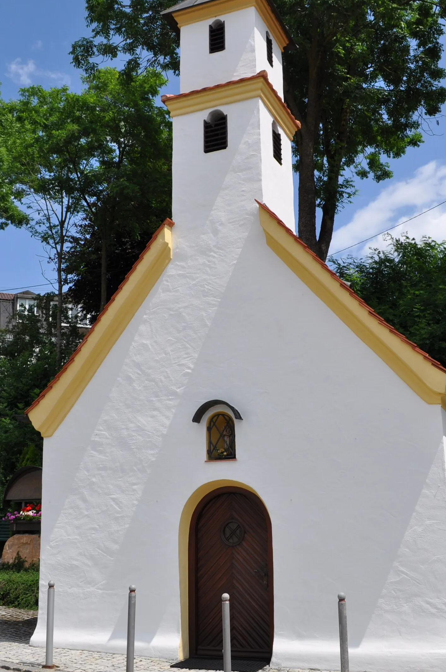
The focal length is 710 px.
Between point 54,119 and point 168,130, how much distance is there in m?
3.98

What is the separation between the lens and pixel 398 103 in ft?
67.3

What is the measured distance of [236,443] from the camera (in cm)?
985

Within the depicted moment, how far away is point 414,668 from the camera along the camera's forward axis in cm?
828

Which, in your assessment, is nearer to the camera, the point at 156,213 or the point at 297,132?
the point at 297,132

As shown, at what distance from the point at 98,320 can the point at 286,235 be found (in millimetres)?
3219

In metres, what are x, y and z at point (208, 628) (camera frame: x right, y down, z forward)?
(-0.19, 4.02, 9.89)

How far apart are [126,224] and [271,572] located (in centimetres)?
1693

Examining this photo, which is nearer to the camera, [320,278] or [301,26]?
[320,278]

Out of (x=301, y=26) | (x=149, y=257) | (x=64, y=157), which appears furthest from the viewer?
(x=64, y=157)

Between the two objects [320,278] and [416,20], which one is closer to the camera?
[320,278]

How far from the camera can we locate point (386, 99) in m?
20.3

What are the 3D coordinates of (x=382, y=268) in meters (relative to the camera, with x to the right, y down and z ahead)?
(4.99, -2.11, 22.12)

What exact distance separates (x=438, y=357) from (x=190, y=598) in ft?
27.7

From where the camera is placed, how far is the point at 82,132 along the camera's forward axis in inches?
952

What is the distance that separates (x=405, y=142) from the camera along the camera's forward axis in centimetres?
2277

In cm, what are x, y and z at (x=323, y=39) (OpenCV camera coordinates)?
(267, -789, 1865)

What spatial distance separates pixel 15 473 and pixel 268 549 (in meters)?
9.74

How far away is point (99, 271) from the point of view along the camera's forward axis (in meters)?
27.7

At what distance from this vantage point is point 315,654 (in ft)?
28.8

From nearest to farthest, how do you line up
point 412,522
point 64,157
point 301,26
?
point 412,522
point 301,26
point 64,157

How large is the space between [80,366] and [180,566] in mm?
3401

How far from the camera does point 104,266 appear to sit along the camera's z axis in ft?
83.5
